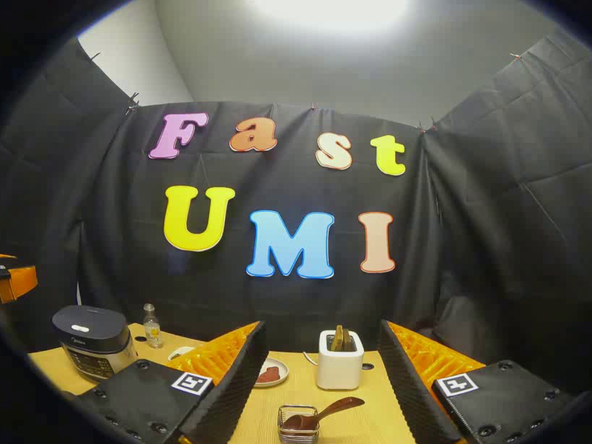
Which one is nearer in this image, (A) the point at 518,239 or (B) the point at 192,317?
(A) the point at 518,239

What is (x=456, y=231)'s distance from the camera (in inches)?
34.24

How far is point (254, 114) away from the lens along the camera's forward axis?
1.116 meters

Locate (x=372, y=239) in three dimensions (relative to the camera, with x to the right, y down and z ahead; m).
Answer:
(0.335, 0.088, 0.978)

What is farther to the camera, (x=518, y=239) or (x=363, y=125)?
(x=363, y=125)

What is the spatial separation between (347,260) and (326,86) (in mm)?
2233

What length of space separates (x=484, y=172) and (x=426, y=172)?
0.413m

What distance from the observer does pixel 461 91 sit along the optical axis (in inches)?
66.26

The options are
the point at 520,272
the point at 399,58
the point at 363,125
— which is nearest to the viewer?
the point at 520,272

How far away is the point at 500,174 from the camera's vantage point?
24.35 inches

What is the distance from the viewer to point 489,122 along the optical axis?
0.651 metres

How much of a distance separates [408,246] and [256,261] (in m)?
0.685

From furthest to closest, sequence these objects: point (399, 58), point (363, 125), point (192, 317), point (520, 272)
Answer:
point (399, 58) → point (363, 125) → point (192, 317) → point (520, 272)

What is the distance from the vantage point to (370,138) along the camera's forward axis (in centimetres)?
114.7

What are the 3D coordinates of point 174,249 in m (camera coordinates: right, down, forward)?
(-0.535, 0.131, 0.905)

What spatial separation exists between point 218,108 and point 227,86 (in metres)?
1.551

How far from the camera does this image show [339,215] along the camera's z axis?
3.320 ft

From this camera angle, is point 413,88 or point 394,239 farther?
point 413,88

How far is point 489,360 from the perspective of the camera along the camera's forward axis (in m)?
0.474

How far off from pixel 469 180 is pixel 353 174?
561mm

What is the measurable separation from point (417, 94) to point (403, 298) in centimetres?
244.1

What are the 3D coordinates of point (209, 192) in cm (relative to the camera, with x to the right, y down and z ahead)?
(-38.6, -15.0, 97.2)

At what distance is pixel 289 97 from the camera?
7.694 feet
